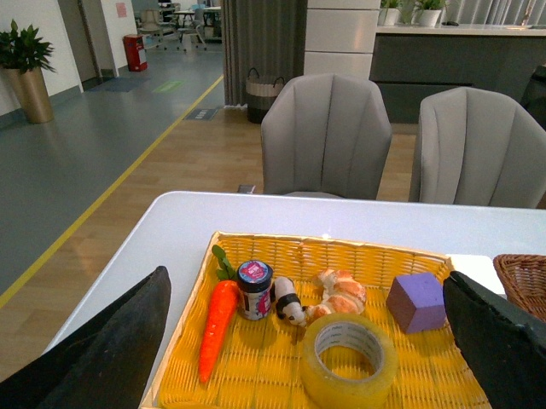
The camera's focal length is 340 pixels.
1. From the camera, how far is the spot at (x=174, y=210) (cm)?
Around 78.3 centimeters
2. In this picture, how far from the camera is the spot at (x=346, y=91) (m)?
Around 1.024 meters
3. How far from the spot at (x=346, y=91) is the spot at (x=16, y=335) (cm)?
Around 151.8 centimeters
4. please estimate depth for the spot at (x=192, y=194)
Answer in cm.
Around 84.1 centimeters
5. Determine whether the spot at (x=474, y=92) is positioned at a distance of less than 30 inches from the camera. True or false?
False
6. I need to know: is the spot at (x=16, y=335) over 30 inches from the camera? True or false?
True
